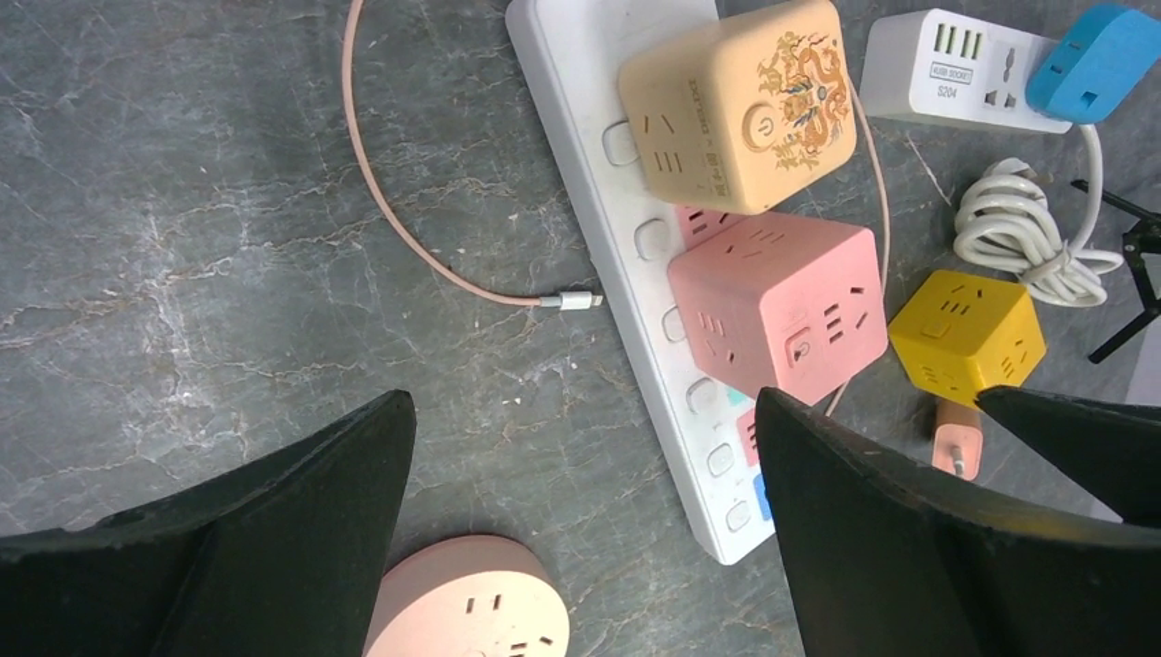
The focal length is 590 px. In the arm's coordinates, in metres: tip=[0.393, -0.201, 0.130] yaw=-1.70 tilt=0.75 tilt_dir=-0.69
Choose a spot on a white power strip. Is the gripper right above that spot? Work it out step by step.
White power strip: at (578, 37)
Spot straight below the gripper: (460, 310)
Error right in the picture ≈ 0.040 m
Error up in the picture ≈ 0.103 m
Picture right, in the arm's axes = (cos(yaw), sin(yaw)) = (cos(-1.70), sin(-1.70)) = (-0.129, -0.992)
Picture up, in the arm's axes = (-sin(yaw), cos(yaw)) = (0.992, -0.129)
Move = error right * picture right + error up * picture up = 0.040 * (-0.129, -0.992) + 0.103 * (0.992, -0.129) = (0.097, -0.053) m
Target = tip + move = (0.393, -0.201) + (0.097, -0.053) = (0.490, -0.254) m
Distance to move = sqrt(0.097^2 + (-0.053)^2) = 0.111 m
Lined up (within 0.02 m)? 0.111 >= 0.02, so no
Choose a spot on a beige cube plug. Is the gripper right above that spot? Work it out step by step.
Beige cube plug: at (735, 95)
Spot straight below the gripper: (460, 310)
Error right in the picture ≈ 0.065 m
Error up in the picture ≈ 0.079 m
Picture right, in the arm's axes = (cos(yaw), sin(yaw)) = (cos(-1.70), sin(-1.70)) = (-0.129, -0.992)
Picture up, in the arm's axes = (-sin(yaw), cos(yaw)) = (0.992, -0.129)
Move = error right * picture right + error up * picture up = 0.065 * (-0.129, -0.992) + 0.079 * (0.992, -0.129) = (0.070, -0.075) m
Target = tip + move = (0.393, -0.201) + (0.070, -0.075) = (0.463, -0.276) m
Distance to move = sqrt(0.070^2 + (-0.075)^2) = 0.103 m
Lined up (within 0.02 m)? 0.103 >= 0.02, so no
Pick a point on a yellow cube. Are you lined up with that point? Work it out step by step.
Yellow cube: at (965, 327)
Spot straight below the gripper: (460, 310)
Error right in the picture ≈ 0.288 m
Error up in the picture ≈ -0.033 m
Picture right, in the arm's axes = (cos(yaw), sin(yaw)) = (cos(-1.70), sin(-1.70)) = (-0.129, -0.992)
Picture up, in the arm's axes = (-sin(yaw), cos(yaw)) = (0.992, -0.129)
Move = error right * picture right + error up * picture up = 0.288 * (-0.129, -0.992) + (-0.033) * (0.992, -0.129) = (-0.070, -0.281) m
Target = tip + move = (0.393, -0.201) + (-0.070, -0.281) = (0.323, -0.482) m
Distance to move = sqrt((-0.070)^2 + (-0.281)^2) = 0.290 m
Lined up (within 0.02 m)? 0.290 >= 0.02, so no
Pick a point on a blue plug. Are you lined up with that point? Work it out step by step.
Blue plug: at (1106, 54)
Spot straight below the gripper: (460, 310)
Error right in the picture ≈ 0.336 m
Error up in the picture ≈ 0.116 m
Picture right, in the arm's axes = (cos(yaw), sin(yaw)) = (cos(-1.70), sin(-1.70)) = (-0.129, -0.992)
Picture up, in the arm's axes = (-sin(yaw), cos(yaw)) = (0.992, -0.129)
Move = error right * picture right + error up * picture up = 0.336 * (-0.129, -0.992) + 0.116 * (0.992, -0.129) = (0.072, -0.348) m
Target = tip + move = (0.393, -0.201) + (0.072, -0.348) = (0.465, -0.549) m
Distance to move = sqrt(0.072^2 + (-0.348)^2) = 0.355 m
Lined up (within 0.02 m)? 0.355 >= 0.02, so no
